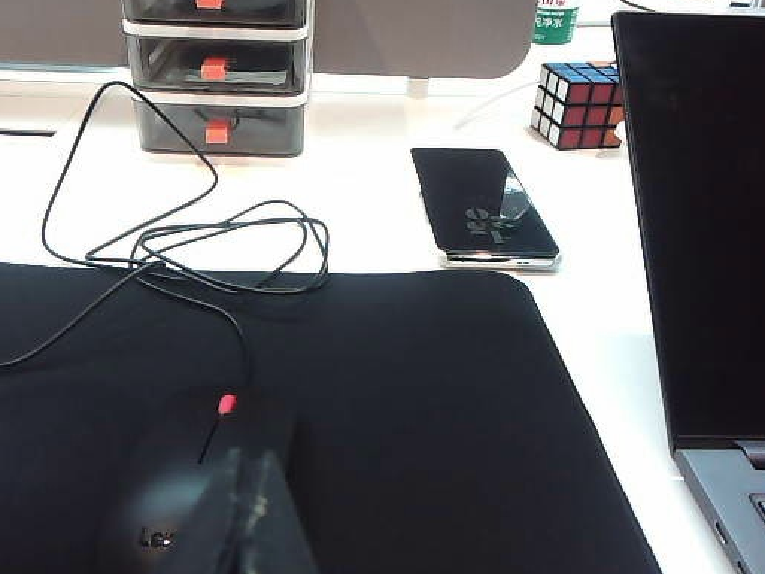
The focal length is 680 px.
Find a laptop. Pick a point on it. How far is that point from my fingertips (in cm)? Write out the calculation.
Where the fingertips would meet: at (253, 481), depth ≈ 9.6 cm
Laptop: at (701, 76), depth ≈ 31.5 cm
Ahead = object depth − fingertip depth = 31.5 − 9.6 = 21.9 cm
Right of the fingertips ≈ 18.6 cm
Down from the fingertips ≈ -10.2 cm
Distance = √(ahead² + right² + down²) = √(21.9² + 18.6² + (-10.2)²) = 30.5 cm
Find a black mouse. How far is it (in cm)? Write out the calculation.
Pixel: (200, 424)
Edge pixels: (100, 535), (269, 398)
Size in the image = √((269 − 100)² + (535 − 398)²) = 218 px
True size ≈ 8.2 cm
Distance = focal length × true size / size in the image = 680 × 8.2 / 218 = 25.6 cm
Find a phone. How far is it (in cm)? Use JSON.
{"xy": [485, 219], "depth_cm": 44.6}
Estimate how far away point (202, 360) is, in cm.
32.7
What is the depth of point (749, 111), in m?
0.310
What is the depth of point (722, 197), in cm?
30.4
